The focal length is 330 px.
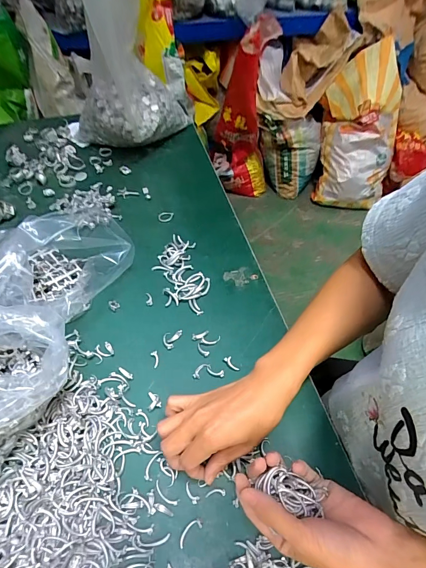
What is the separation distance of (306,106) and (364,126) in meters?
0.269

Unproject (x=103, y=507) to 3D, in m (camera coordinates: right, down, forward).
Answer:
(-0.101, 0.207, 0.266)

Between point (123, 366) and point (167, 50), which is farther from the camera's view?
point (167, 50)

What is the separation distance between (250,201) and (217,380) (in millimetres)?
1590

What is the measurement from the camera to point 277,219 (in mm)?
1751

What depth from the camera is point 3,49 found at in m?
1.243

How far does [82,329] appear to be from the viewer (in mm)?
405

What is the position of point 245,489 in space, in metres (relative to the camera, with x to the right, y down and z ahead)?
(0.025, 0.164, 0.229)

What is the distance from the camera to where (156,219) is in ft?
1.764

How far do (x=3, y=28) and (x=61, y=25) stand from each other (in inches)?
9.99

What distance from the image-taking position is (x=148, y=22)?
1359mm

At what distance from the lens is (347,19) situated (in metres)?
1.709

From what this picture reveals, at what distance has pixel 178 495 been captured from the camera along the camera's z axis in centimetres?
27.6

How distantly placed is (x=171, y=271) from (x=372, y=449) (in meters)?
0.323

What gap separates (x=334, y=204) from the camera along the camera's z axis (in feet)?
5.940

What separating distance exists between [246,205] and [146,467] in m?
1.656

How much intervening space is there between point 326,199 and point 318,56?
21.46 inches

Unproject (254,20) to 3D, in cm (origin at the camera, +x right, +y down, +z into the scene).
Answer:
(17.0, -95.9, 163.7)

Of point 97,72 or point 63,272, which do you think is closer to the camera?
point 63,272

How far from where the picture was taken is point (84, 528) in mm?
255

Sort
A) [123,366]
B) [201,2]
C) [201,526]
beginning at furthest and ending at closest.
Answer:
[201,2] > [123,366] > [201,526]

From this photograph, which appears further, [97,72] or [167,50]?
[167,50]

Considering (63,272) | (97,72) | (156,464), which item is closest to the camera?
(156,464)
